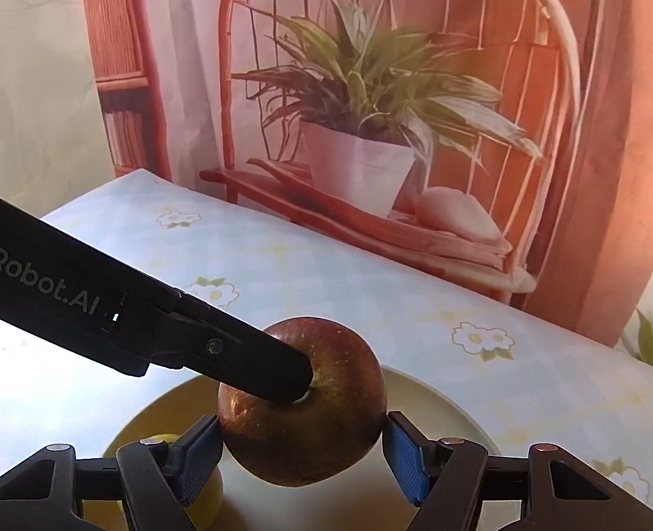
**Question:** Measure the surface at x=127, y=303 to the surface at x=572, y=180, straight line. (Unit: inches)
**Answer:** approx. 14.5 in

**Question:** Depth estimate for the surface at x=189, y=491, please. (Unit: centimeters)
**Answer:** approx. 9.1 cm

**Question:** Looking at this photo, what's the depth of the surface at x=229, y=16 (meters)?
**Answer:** approx. 0.432 m

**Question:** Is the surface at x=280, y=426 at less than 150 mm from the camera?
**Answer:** yes

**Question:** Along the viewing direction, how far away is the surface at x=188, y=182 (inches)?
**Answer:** approx. 24.1 in

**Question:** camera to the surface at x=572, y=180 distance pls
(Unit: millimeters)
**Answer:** approx. 327 mm

